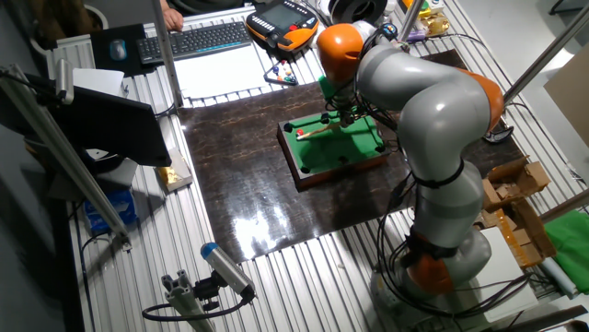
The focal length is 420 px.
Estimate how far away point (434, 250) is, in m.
0.922
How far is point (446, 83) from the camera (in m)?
0.812
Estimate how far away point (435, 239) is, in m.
0.917
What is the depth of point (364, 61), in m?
0.961
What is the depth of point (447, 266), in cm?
92.9
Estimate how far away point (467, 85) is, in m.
0.789
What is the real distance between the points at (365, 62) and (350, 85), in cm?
22.0
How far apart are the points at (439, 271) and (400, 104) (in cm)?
38.2
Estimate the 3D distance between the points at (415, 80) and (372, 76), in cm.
9.7
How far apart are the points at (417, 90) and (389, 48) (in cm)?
13.3
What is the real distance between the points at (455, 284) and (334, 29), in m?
0.677
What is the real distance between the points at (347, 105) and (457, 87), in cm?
52.7
